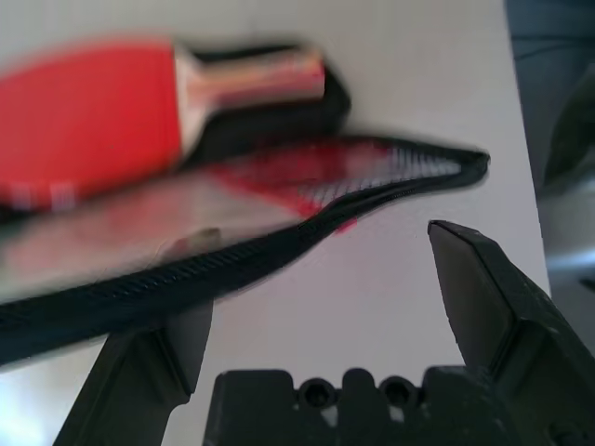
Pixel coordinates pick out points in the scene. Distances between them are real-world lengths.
How far is the spot at (125, 408) to the spot at (135, 399)? Answer: About 4 mm.
How far is the spot at (46, 233) to the spot at (503, 345)? Answer: About 262 mm.
How far is the spot at (291, 402) to the spot at (564, 369)? Answer: About 50 mm.
